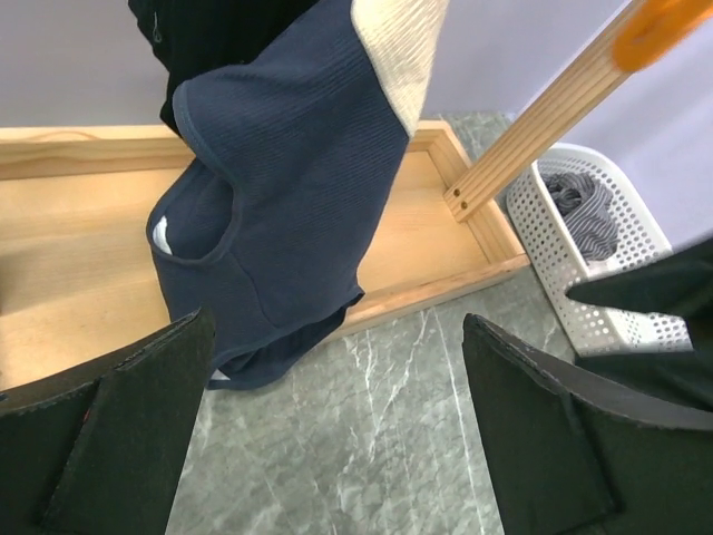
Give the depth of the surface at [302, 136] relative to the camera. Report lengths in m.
0.189
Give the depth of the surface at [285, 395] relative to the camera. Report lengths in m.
0.397
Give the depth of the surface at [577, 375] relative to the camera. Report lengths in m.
0.092
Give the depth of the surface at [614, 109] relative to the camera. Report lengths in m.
0.714
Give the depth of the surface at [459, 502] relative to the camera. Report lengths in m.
0.421
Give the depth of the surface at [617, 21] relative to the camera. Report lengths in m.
0.392
